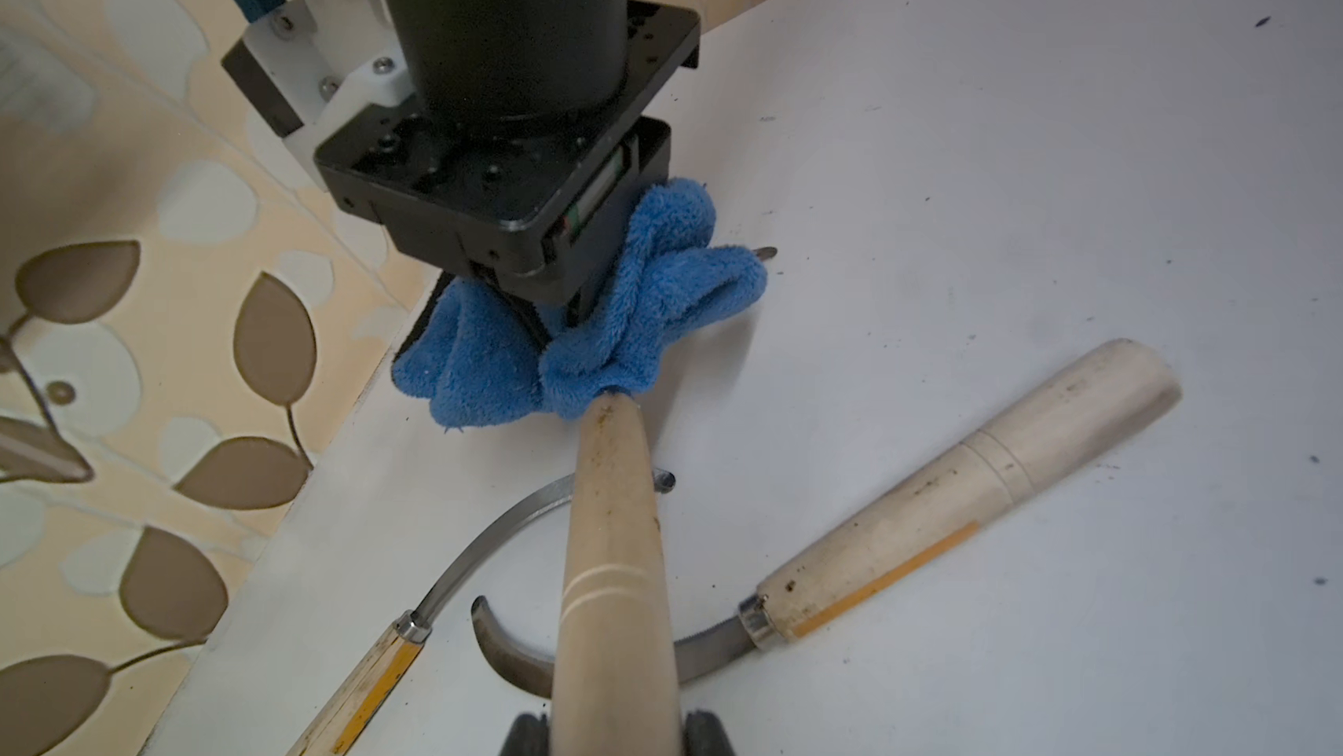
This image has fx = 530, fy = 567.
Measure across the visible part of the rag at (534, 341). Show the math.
True size ~ 14.6 cm
Edges: (415, 397), (741, 246)
Size in pixels = sqrt((741 - 415)**2 + (397 - 246)**2) = 359 px
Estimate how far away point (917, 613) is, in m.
0.163
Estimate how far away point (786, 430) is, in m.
0.222
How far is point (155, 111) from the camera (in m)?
0.438
